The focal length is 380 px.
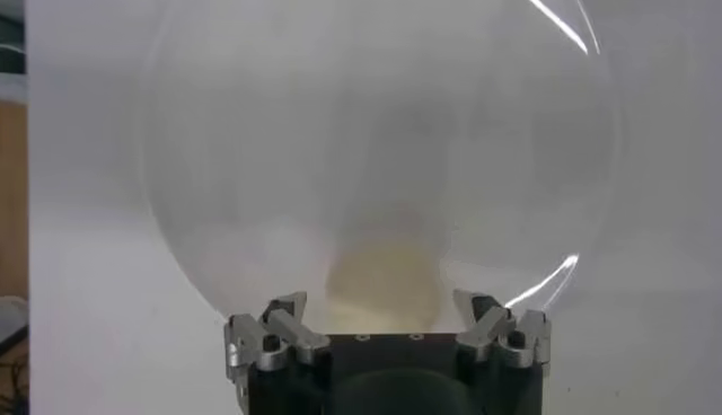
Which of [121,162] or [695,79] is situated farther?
[695,79]

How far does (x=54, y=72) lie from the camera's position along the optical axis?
0.240 m

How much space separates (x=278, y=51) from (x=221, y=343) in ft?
0.667

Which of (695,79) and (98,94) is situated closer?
(98,94)

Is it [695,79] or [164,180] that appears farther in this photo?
[695,79]

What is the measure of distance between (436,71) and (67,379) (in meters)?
0.331

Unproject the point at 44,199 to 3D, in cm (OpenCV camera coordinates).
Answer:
(-21.3, -0.9, 24.6)

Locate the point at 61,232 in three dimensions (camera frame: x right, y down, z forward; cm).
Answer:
(-20.4, 1.4, 24.9)

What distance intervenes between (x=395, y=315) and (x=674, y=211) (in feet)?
0.761

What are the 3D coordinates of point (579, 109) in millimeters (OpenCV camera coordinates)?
(152, -72, 264)

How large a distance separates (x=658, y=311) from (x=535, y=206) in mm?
141

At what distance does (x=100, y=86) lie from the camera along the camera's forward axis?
24.3cm

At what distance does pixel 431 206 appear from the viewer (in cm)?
26.5

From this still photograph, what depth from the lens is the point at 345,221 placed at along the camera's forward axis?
0.860 feet

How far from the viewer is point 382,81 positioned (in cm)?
25.4

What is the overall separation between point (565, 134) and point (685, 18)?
128 mm

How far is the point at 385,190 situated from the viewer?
0.262 meters

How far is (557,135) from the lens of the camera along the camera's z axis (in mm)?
266

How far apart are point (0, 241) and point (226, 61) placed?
113.8 cm

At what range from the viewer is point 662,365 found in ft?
0.992

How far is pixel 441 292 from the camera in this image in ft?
0.892
